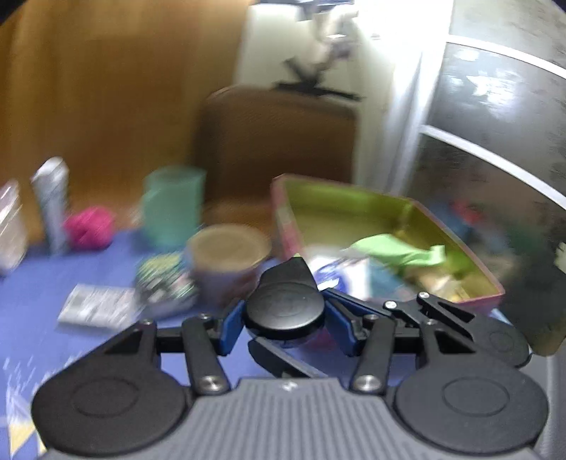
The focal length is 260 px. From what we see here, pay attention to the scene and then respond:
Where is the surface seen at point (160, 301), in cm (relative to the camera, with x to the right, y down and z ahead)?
(-12.1, 5.5, 22.3)

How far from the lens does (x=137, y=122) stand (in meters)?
0.333

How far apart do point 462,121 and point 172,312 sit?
2.206ft

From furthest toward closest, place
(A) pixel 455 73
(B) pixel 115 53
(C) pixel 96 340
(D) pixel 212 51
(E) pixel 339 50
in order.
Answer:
(A) pixel 455 73, (E) pixel 339 50, (D) pixel 212 51, (B) pixel 115 53, (C) pixel 96 340

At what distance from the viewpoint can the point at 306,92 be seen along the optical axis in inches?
17.84

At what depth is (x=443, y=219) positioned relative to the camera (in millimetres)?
572

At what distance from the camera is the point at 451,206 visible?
0.547 m

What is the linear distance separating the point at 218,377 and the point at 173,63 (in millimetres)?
429

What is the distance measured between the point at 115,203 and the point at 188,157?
151mm

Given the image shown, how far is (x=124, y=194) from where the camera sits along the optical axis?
0.380 metres

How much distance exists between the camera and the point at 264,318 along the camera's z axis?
0.127 m

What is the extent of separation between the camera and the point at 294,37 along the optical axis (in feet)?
1.240

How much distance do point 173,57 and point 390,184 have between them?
602mm

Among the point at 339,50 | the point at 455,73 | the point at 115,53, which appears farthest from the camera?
the point at 455,73

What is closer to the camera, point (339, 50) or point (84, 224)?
point (84, 224)

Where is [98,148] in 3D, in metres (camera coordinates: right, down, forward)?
(-0.303, -0.149, 0.315)

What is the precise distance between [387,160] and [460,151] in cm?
20.2

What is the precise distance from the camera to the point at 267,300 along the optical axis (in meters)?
0.137

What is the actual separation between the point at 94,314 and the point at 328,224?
1.284ft

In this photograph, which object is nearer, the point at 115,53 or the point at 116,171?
the point at 115,53

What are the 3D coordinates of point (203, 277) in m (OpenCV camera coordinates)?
(-0.084, 0.034, 0.246)

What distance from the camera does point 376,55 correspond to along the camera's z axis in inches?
19.05

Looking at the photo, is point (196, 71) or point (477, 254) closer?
point (196, 71)
